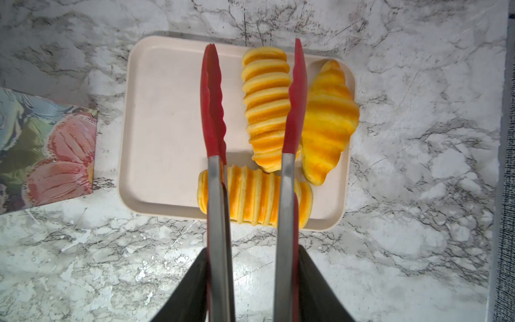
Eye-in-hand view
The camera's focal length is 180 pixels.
gripper advance to level with the smooth beige tray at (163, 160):
15.9 cm
measured fingertip distance to the croissant at (265, 76):
18.0 cm
lateral move to align with the smooth beige tray:
Left 12.3 cm
